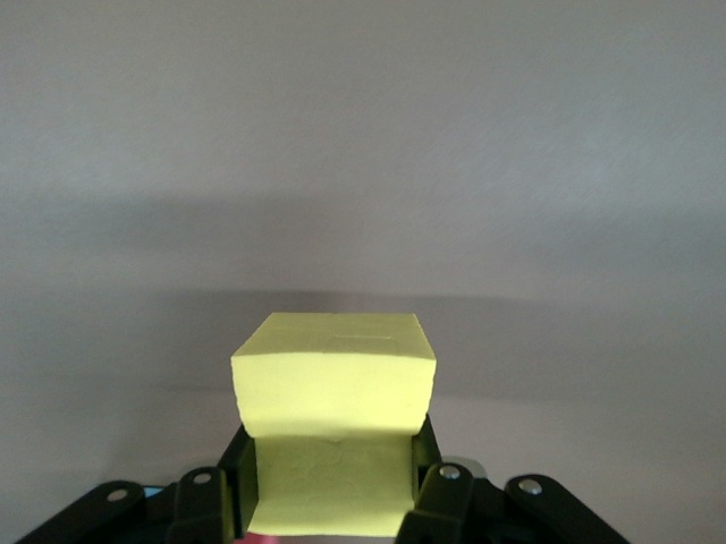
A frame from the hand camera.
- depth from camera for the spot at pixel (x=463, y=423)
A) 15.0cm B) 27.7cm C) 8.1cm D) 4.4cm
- B
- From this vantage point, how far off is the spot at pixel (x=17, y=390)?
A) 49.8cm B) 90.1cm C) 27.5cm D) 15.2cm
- C
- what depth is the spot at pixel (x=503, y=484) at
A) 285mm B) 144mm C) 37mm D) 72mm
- A
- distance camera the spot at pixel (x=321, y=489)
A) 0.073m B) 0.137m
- B
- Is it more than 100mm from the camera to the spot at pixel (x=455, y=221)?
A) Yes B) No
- A
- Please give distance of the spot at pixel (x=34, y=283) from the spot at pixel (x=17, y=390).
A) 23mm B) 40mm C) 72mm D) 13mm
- C
